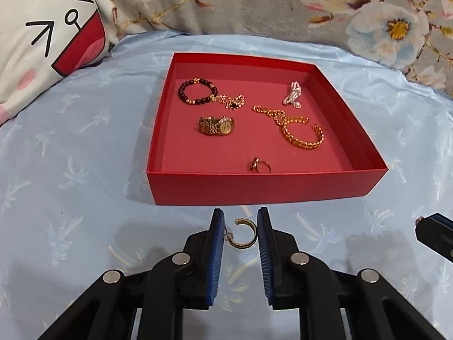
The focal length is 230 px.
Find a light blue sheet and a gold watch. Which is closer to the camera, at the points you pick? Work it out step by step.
Light blue sheet: at (50, 204), depth ~ 17.4 cm
Gold watch: at (209, 126), depth ~ 27.1 cm
Comparison: 17.4 < 27.1
Closer: light blue sheet
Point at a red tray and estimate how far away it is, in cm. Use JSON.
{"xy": [209, 179], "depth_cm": 18.2}
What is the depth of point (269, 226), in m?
0.102
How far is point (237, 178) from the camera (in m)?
0.185
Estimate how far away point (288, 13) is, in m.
0.425
